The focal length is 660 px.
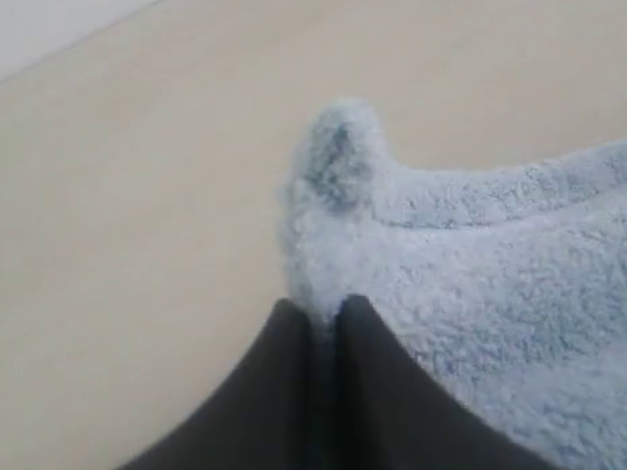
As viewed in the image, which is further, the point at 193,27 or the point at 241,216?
the point at 193,27

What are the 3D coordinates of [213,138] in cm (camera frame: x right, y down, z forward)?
(-6.4, -6.2, 42.0)

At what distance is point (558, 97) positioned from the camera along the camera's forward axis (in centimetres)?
36.1

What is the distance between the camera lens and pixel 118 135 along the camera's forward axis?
0.448m

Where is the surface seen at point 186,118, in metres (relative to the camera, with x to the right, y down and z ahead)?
(-0.084, -0.078, 0.437)

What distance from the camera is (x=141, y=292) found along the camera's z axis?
37.5 cm

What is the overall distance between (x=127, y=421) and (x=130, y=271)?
8.7 cm

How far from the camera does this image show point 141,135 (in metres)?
0.441

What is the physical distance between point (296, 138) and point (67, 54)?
22.9 centimetres

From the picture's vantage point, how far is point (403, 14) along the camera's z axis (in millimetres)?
429

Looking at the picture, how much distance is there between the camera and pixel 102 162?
0.438 meters

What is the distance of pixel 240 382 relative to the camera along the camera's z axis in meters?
0.086

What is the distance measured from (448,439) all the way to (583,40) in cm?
36.1

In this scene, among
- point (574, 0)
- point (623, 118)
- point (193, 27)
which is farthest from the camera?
point (193, 27)

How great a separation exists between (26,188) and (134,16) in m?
0.164

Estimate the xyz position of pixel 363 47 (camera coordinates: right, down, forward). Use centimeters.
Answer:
(3.3, -12.2, 42.4)

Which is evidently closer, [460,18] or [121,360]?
[121,360]

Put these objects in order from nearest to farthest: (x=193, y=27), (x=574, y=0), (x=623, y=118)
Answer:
1. (x=623, y=118)
2. (x=574, y=0)
3. (x=193, y=27)

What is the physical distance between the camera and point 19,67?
51.4 cm

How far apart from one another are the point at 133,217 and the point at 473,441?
14.11 inches

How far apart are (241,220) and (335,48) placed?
137mm

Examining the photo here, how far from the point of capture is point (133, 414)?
339 millimetres
